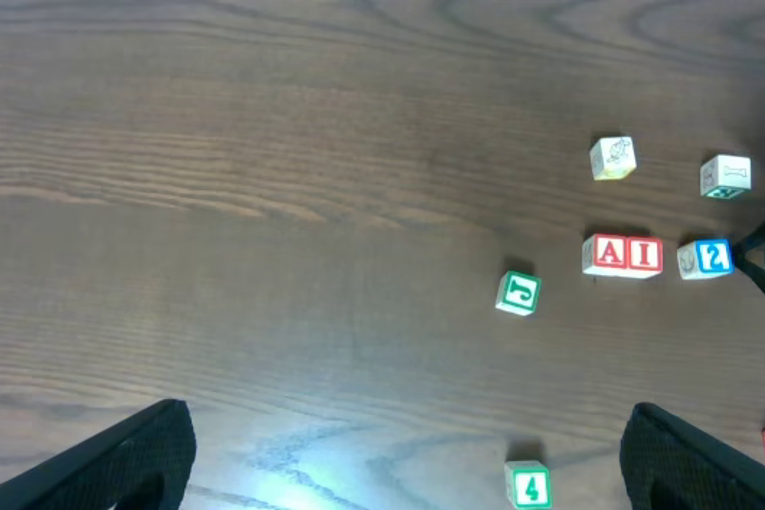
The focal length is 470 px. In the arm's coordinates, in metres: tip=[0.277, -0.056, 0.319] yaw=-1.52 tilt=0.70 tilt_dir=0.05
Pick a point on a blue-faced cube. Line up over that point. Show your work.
Blue-faced cube: at (703, 257)
Spot straight below the gripper: (401, 386)
Error right in the picture ≈ 0.263 m
Error up in the picture ≈ 0.111 m
Picture right, in the arm's axes = (cos(yaw), sin(yaw)) = (cos(-1.52), sin(-1.52)) = (0.051, -0.999)
Picture up, in the arm's axes = (-sin(yaw), cos(yaw)) = (0.999, 0.051)
Move = error right * picture right + error up * picture up = 0.263 * (0.051, -0.999) + 0.111 * (0.999, 0.051) = (0.124, -0.257) m
New position = tip + move = (0.277, -0.056) + (0.124, -0.257) = (0.401, -0.313) m
Length of the move = sqrt(0.124^2 + (-0.257)^2) = 0.285 m
Lined up before moving (within 0.02 m)? 0.285 >= 0.02, so no
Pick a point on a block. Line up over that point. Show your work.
Block: at (526, 473)
Spot straight below the gripper: (401, 386)
Error right in the picture ≈ 0.100 m
Error up in the picture ≈ -0.065 m
Picture right, in the arm's axes = (cos(yaw), sin(yaw)) = (cos(-1.52), sin(-1.52)) = (0.051, -0.999)
Picture up, in the arm's axes = (-sin(yaw), cos(yaw)) = (0.999, 0.051)
Move = error right * picture right + error up * picture up = 0.100 * (0.051, -0.999) + (-0.065) * (0.999, 0.051) = (-0.060, -0.103) m
New position = tip + move = (0.277, -0.056) + (-0.060, -0.103) = (0.217, -0.159) m
Length of the move = sqrt((-0.060)^2 + (-0.103)^2) = 0.119 m
Lined up before moving (within 0.02 m)? 0.119 >= 0.02, so no
